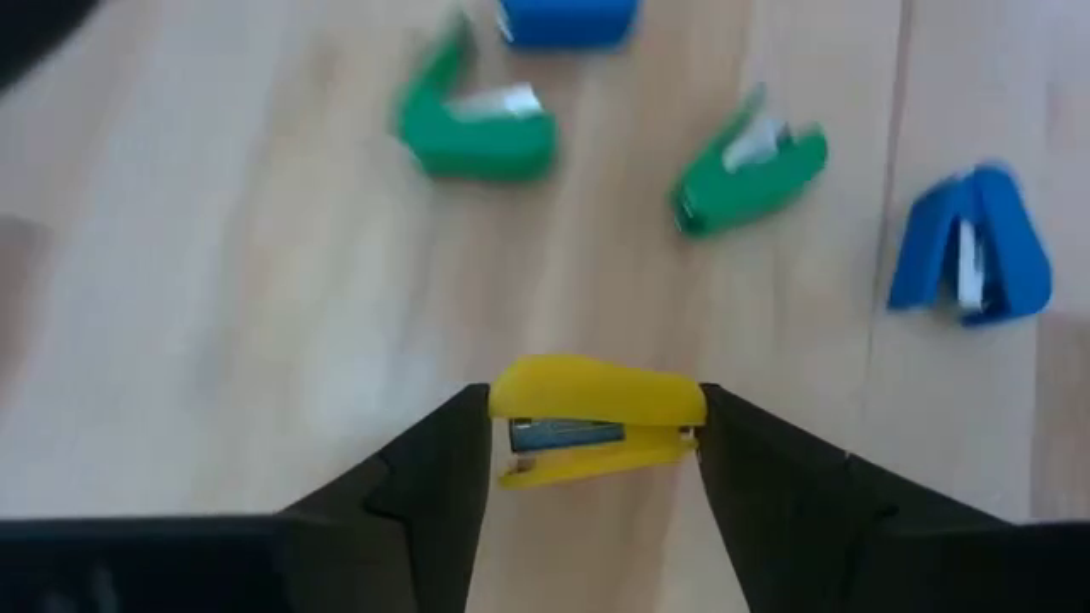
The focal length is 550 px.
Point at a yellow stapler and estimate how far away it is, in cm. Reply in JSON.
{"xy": [595, 418], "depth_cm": 9.9}
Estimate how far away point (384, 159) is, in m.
0.154
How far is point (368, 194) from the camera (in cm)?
15.2
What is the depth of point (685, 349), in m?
0.144
